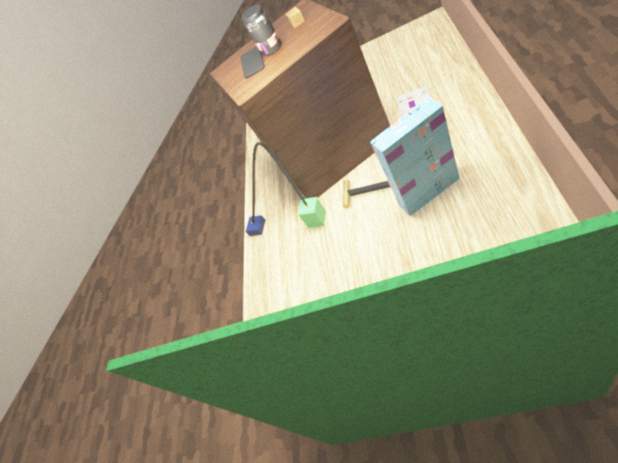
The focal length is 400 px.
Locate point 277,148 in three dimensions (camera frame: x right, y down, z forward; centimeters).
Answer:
(-9.9, -26.3, 127.0)

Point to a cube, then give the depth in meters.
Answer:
[295, 17], 1.210 meters

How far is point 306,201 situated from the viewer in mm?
1375

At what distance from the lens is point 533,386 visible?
1186mm

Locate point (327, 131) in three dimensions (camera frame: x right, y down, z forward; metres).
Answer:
(0.062, -0.330, 1.321)

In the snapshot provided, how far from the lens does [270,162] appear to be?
171.5 cm

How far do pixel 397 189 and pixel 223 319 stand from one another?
1502 mm

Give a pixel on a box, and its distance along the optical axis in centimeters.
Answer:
(418, 156), 110.9 centimeters

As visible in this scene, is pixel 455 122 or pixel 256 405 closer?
pixel 256 405

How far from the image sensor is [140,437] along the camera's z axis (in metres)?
2.122

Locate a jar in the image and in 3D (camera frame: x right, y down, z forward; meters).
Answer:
[261, 30], at (-0.135, -0.572, 1.139)

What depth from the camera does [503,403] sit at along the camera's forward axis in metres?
1.330

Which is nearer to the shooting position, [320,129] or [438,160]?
[438,160]

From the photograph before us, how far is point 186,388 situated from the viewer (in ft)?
3.064

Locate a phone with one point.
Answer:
[252, 62]

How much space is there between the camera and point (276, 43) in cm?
118.3

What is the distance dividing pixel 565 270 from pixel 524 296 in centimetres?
8.7

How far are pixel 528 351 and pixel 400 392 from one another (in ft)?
1.179

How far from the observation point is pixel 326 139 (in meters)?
1.337

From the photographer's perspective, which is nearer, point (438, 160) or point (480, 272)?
point (480, 272)

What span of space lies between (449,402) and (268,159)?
1.152 metres
